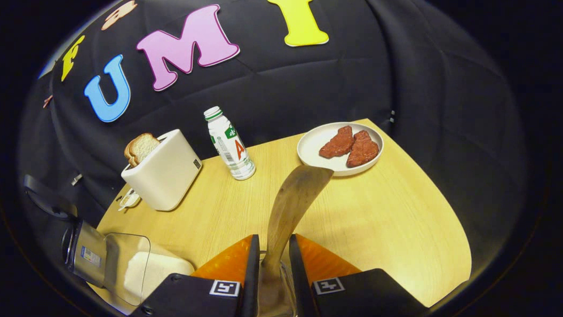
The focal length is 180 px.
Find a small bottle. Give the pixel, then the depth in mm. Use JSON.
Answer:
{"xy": [227, 143], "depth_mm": 349}

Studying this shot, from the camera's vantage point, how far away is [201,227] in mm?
303

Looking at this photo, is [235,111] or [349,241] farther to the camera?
[235,111]

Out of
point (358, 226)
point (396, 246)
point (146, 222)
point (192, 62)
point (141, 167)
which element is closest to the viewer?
point (396, 246)

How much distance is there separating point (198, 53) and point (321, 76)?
1.439 ft

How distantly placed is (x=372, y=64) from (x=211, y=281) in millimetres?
774

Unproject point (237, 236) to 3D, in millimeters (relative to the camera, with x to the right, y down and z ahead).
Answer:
(-77, 156, 266)

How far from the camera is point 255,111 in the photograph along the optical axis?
580 millimetres

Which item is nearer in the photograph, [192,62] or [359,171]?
[359,171]

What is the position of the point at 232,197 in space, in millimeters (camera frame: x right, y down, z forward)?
(-108, 98, 363)

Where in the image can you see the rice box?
(136, 271)

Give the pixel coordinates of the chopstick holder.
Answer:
(275, 298)

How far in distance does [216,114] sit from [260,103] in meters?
0.272

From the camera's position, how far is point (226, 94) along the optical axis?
53.0cm

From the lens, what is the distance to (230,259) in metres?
0.095

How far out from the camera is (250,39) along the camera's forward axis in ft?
1.396

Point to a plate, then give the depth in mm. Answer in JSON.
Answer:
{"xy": [325, 162], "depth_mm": 356}

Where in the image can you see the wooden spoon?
(296, 199)

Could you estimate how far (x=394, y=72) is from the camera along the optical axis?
1.664ft

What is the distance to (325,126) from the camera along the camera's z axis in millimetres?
440

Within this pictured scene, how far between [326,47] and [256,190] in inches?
22.57

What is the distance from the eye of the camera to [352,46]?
0.459 metres

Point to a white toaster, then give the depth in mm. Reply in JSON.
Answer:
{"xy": [164, 173], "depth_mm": 356}
